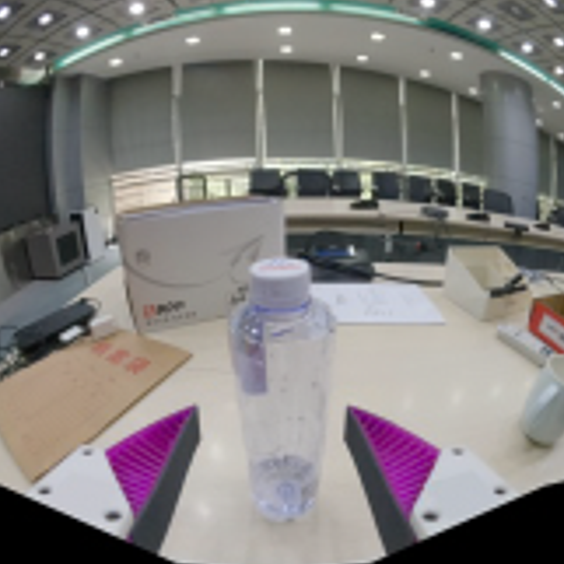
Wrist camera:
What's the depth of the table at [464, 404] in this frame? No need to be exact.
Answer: 1 foot
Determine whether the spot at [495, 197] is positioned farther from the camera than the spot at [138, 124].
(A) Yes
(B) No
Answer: (B)
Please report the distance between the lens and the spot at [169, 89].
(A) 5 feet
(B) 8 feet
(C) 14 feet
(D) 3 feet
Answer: (C)
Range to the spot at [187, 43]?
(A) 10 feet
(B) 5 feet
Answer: (A)
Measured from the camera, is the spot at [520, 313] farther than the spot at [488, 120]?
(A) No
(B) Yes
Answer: (A)
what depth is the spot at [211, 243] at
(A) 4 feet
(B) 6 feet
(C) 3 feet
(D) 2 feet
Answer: (D)
